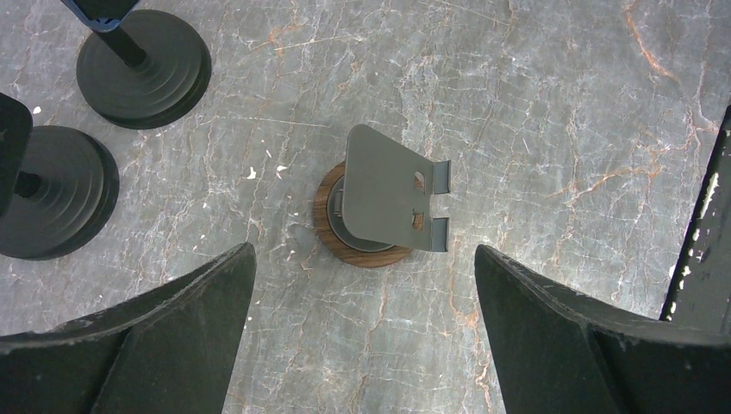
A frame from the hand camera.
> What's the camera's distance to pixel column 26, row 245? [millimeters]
287mm
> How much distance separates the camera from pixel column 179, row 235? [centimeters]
30.4cm
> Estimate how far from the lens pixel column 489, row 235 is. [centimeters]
30.8cm
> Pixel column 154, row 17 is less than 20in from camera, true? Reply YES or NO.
YES
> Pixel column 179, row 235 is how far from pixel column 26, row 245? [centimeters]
11.3cm
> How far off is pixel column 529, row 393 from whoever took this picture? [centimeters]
9.9cm
